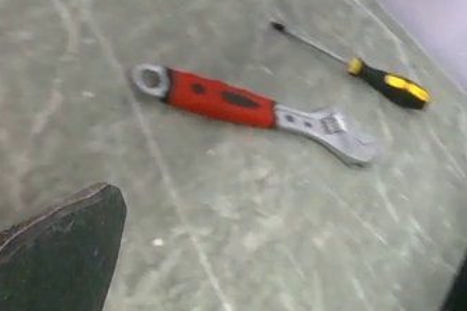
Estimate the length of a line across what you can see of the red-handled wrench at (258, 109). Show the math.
Actual span: about 25.2 cm
Opposite edges: (134, 69), (379, 149)
Span in pixels = sqrt((379 - 134)^2 + (149 - 69)^2) = 258 px
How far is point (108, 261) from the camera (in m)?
0.14
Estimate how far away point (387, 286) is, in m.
0.55
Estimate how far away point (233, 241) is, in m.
0.48
